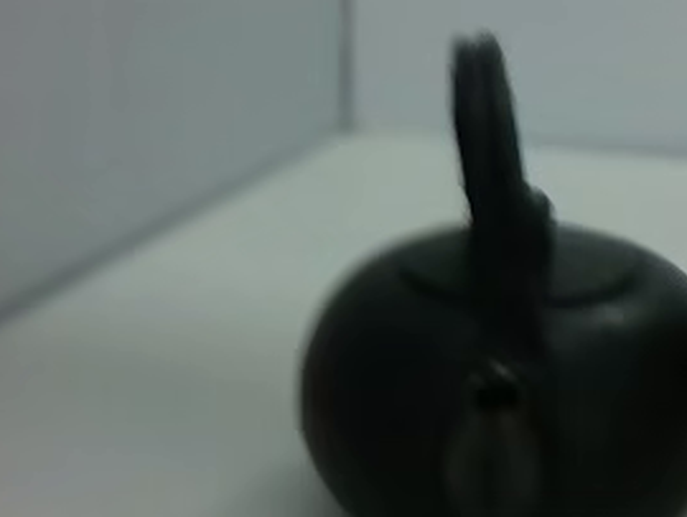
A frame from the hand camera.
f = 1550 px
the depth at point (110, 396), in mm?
Roughly 592 millimeters

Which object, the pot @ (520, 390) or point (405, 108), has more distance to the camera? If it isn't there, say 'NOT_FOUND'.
Point (405, 108)

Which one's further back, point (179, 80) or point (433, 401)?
Point (179, 80)

